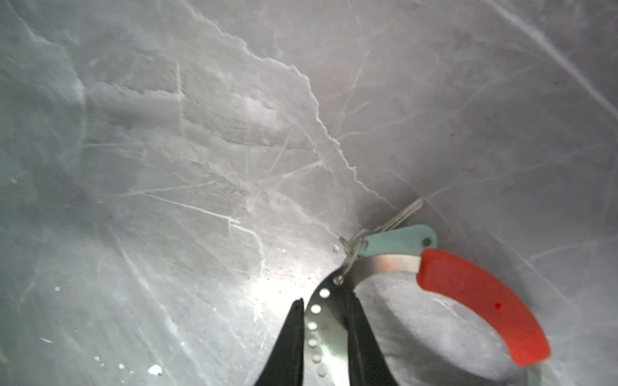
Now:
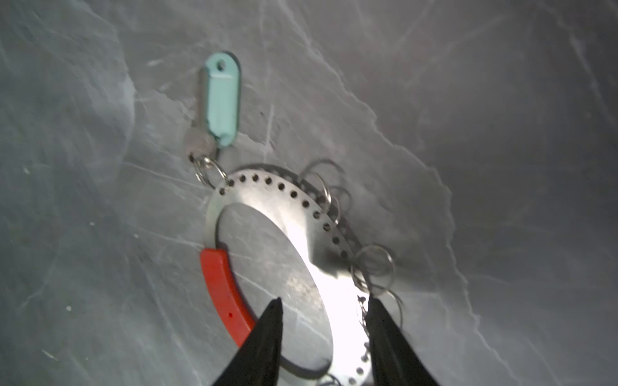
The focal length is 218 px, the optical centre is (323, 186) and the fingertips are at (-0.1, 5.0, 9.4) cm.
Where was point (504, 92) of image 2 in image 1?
out of view
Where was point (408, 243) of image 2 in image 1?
[290, 128]
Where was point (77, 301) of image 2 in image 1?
[62, 278]
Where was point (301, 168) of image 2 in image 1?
[206, 100]
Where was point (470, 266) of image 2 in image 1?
[337, 129]
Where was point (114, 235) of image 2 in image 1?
[84, 208]
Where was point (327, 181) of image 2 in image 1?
[225, 103]
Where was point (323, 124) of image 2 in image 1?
[213, 62]
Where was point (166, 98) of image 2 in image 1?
[105, 84]
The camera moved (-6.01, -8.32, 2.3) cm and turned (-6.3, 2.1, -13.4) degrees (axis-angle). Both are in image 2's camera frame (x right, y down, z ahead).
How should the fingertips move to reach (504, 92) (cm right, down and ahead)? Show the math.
Same point in image 1: out of view, so can't triangulate
Depth ≈ 9.9 cm
Right of the camera ≈ 8.2 cm
Down from the camera ≈ -4.0 cm
From the fingertips = (right, down, depth) - fingertips = (8.2, -4.0, 9.9) - (-0.1, 5.0, 9.4) = (8.3, -9.0, 0.5) cm
Between the fingers? no
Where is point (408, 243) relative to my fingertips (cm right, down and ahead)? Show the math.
Same point in image 1: (290, 128)
Lens distortion: small
Without the rotation = (290, 128) rotated by (6.3, -2.1, 13.4) degrees = (298, 94)
Parallax in y = 94 - 243 = -149 px
Pixels from centre = 94 - 186 = -92 px
Depth = (focal length · move down - pixels from centre · move ahead) / parallax = (218 · (-8.32) - (-92) · 2.3) / (-149) = (-1813.76 - (-211.6)) / (-149) = -1602.16 / (-149) = 10.8 cm
Right of the camera ≈ 4.1 cm
Down from the camera ≈ 2.6 cm
From the fingertips = (right, down, depth) - fingertips = (4.1, 2.6, 10.8) - (-0.1, 5.0, 9.4) = (4.2, -2.4, 1.4) cm
Between the fingers? no
